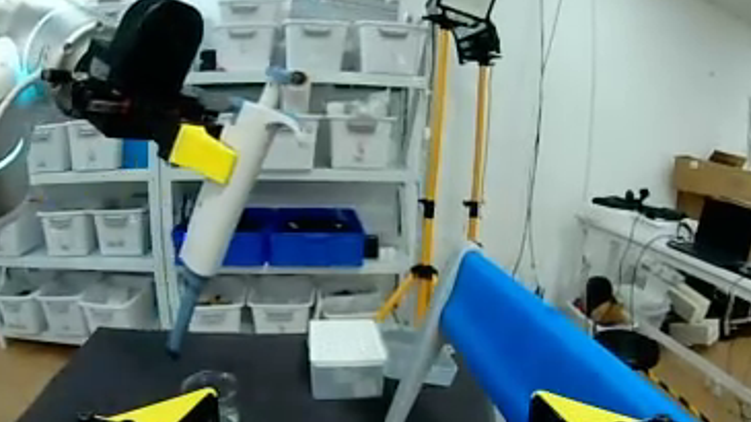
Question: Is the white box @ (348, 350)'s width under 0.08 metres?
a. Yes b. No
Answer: b

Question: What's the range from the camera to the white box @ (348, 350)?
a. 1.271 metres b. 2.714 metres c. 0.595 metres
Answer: c

